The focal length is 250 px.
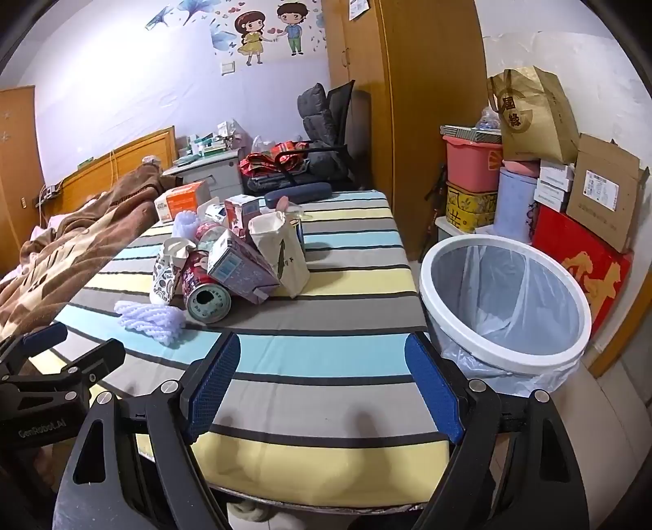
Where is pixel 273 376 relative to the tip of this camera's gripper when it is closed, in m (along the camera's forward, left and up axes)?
(0.057, 0.037, -0.048)

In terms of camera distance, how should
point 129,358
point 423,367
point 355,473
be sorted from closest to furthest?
point 423,367 → point 355,473 → point 129,358

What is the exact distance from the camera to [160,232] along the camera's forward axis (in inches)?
19.13

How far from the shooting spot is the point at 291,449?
0.443 ft

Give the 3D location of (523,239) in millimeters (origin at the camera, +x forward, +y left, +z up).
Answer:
(676, -735, 114)

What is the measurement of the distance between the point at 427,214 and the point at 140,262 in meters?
1.059

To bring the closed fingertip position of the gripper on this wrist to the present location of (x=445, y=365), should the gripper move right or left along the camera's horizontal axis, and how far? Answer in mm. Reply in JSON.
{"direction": "right", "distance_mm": 46}

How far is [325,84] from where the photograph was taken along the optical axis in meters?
1.263

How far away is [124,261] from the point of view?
393 millimetres

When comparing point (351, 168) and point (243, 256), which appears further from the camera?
point (351, 168)

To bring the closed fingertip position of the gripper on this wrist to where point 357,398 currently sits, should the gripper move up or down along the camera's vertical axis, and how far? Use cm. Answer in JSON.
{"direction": "down", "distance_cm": 5.6}

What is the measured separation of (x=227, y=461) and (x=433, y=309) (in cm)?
21.6

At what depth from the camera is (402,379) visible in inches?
6.72

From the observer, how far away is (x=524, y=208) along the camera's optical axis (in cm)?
62.7

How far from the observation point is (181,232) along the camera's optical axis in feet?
0.899

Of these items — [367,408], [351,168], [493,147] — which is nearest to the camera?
[367,408]

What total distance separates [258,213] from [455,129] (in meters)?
0.824

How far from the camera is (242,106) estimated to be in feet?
4.051

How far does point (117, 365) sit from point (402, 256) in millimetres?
320

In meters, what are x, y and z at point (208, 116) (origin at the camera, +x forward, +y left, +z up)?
(1.212, 0.680, 0.947)

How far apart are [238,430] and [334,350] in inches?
4.01

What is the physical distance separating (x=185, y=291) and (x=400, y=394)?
21.9cm

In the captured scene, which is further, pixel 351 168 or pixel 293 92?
pixel 293 92

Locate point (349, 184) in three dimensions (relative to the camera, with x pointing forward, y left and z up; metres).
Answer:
(1.009, -0.129, 0.369)

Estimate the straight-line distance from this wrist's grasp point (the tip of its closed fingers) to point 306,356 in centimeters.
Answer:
8.1

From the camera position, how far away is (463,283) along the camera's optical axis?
336 mm

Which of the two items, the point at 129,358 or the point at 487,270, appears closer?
the point at 129,358
